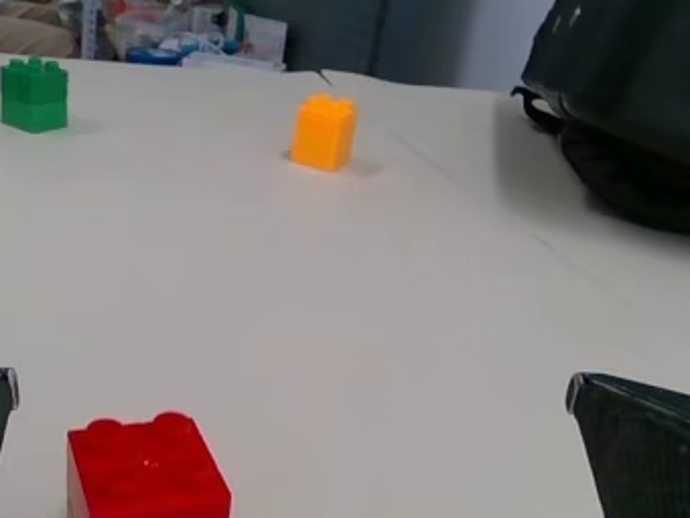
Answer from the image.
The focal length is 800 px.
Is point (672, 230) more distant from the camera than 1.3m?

no

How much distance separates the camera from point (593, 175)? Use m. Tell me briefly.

The distance from the camera to point (593, 175) is 0.573m.

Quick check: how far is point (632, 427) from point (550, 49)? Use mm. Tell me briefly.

In the real scene, point (632, 427) and point (550, 49) are separated by 628mm, point to point.

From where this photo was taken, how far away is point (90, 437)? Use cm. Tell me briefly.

The estimated depth of point (90, 437) from the camera is 18.4cm.

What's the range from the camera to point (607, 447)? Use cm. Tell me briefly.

Point (607, 447) is at a depth of 9.6cm.

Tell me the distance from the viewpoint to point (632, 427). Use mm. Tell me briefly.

The camera sees point (632, 427) at a depth of 91mm.

